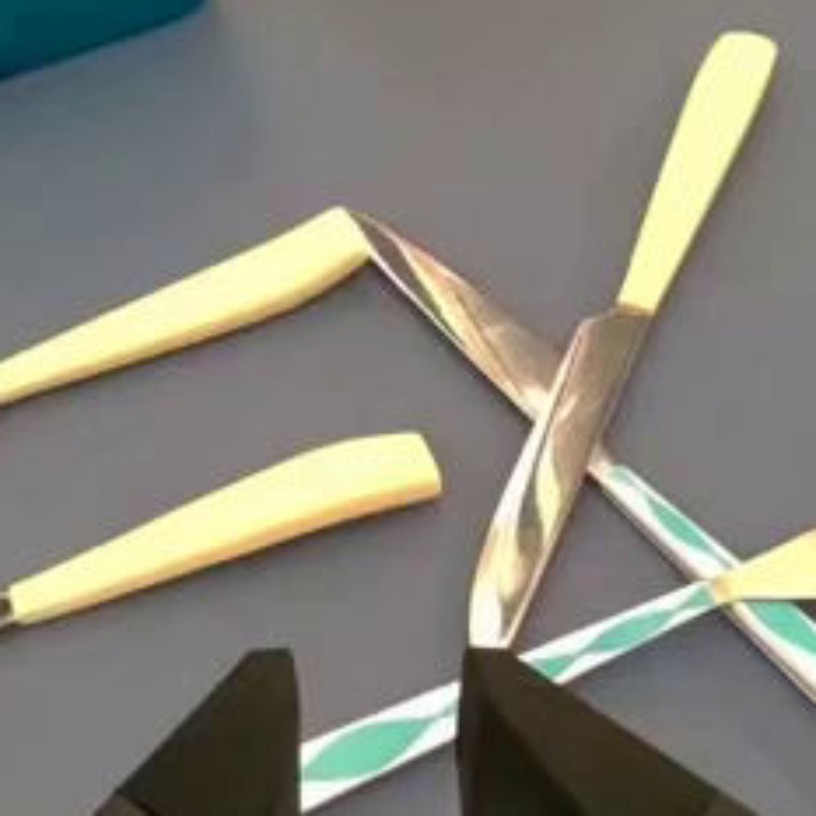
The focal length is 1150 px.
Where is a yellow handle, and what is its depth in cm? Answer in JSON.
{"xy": [372, 474], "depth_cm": 27.9}
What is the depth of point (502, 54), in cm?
35.9
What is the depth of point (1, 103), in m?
0.38
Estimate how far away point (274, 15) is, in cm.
38.2
